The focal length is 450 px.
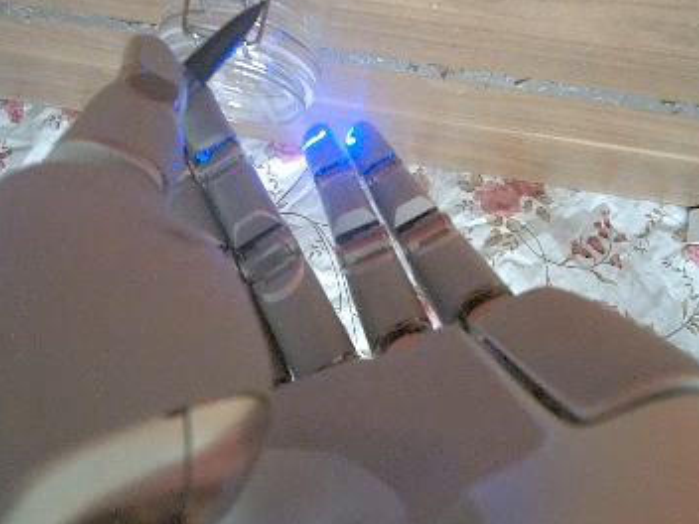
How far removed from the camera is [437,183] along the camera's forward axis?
610mm

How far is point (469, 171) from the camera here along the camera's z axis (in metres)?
0.603

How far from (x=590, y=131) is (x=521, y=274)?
8.05 inches

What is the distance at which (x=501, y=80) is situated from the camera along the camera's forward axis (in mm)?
353

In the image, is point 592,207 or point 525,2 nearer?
point 525,2

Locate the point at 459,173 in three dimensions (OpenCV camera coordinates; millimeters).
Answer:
(148, -111, 613)

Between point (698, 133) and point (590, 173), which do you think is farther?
point (590, 173)

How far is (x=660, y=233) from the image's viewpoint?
63.3 cm

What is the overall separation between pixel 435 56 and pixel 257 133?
1.026 ft

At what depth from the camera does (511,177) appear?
604mm

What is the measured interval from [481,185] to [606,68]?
29.6 centimetres

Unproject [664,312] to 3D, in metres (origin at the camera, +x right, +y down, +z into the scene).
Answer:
(0.412, 0.061, 0.614)

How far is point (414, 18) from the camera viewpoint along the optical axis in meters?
0.287

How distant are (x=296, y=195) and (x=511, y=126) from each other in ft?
0.933

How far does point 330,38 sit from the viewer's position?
1.065 feet

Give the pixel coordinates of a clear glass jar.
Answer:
[237, 72]

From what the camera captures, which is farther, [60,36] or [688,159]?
[688,159]

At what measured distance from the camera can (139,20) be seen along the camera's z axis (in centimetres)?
33.1
